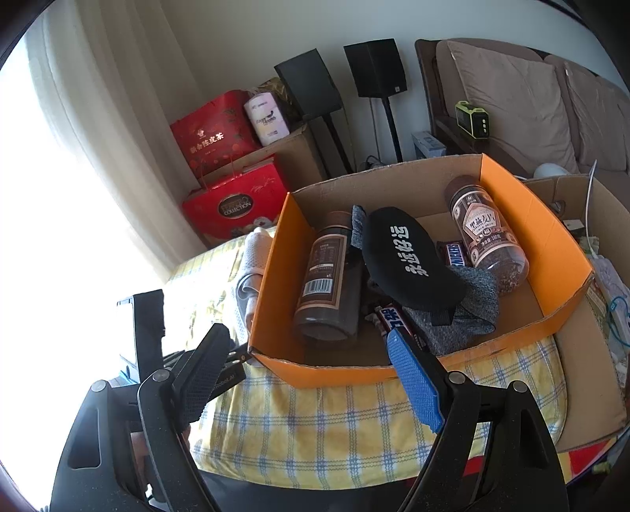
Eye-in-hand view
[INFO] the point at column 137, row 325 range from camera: 14.1 cm.
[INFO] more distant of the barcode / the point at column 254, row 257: The point at column 254, row 257.
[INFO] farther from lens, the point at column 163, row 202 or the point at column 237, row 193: The point at column 237, row 193.
